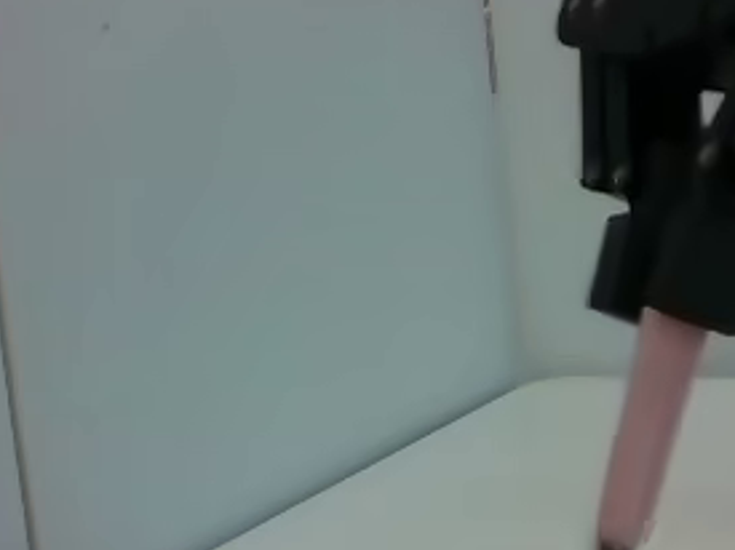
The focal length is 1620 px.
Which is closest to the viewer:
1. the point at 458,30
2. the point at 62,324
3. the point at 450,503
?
the point at 62,324

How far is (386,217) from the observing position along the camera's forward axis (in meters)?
0.713

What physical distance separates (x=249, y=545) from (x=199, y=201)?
0.133 meters

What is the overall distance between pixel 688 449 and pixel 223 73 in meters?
0.241

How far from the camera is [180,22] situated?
0.593 m

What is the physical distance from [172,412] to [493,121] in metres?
0.265

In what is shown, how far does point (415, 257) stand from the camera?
0.732 metres

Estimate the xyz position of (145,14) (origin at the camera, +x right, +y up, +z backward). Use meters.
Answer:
(-0.079, 0.093, -0.577)

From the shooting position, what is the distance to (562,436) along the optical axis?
0.715 meters

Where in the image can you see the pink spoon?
(642, 455)

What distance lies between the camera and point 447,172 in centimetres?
75.5

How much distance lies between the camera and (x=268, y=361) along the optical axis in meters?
0.643

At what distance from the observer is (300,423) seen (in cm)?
66.3

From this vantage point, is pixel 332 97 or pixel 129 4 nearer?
pixel 129 4

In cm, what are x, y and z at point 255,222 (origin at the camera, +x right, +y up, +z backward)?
(-4.4, 2.0, -63.4)

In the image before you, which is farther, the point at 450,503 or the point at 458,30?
the point at 458,30

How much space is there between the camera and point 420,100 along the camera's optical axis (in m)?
0.733

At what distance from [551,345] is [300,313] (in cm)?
19.1
